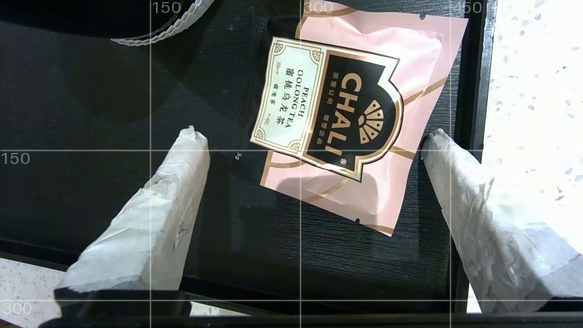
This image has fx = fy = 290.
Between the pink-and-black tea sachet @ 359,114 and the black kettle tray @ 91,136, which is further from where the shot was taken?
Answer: black kettle tray
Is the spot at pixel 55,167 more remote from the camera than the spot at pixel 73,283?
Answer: Yes
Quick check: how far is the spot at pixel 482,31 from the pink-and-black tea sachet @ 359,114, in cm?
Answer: 5.6
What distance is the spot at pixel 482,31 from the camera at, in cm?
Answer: 11.4
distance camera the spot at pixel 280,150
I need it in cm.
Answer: 14.1
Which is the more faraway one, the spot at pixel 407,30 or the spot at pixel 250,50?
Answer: spot at pixel 250,50
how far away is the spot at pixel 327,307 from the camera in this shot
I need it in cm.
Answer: 14.8
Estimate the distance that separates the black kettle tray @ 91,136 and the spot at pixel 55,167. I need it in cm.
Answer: 3.9
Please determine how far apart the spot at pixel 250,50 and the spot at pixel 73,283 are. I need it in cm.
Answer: 11.5
